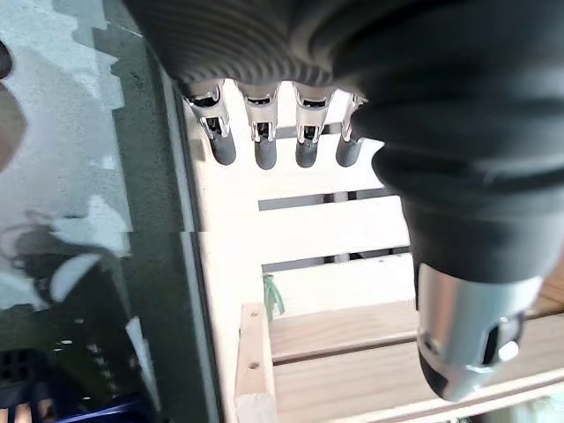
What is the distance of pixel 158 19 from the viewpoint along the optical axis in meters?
0.062

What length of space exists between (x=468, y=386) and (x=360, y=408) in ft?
0.539

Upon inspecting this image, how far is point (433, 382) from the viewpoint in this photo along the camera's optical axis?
82mm

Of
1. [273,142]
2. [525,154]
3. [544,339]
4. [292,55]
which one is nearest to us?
[525,154]

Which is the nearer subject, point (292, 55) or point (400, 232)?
point (292, 55)

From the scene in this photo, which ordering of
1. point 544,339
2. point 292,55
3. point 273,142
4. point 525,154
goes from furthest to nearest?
point 544,339
point 273,142
point 292,55
point 525,154

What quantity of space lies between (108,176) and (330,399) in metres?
0.650

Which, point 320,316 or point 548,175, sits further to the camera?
point 320,316

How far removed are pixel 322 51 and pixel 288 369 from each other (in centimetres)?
24.9

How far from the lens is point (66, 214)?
62.6 centimetres

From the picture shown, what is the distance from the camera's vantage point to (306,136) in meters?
0.167

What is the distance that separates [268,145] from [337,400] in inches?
7.80

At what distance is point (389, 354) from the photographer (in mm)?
251

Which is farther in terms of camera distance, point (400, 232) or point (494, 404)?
point (400, 232)

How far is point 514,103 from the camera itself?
4.2cm

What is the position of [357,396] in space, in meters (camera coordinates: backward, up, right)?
(-0.218, -0.132, 0.055)

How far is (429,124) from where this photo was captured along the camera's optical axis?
0.050 m

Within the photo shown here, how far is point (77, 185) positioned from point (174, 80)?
0.693m

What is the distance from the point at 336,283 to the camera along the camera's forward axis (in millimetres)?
317

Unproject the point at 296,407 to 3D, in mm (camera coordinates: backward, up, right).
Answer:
(-215, -139, 7)

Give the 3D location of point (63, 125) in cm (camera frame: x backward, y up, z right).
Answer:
(-60.7, 22.6, -49.1)

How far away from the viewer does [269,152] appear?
0.178 metres

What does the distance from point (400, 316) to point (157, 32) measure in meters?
0.314
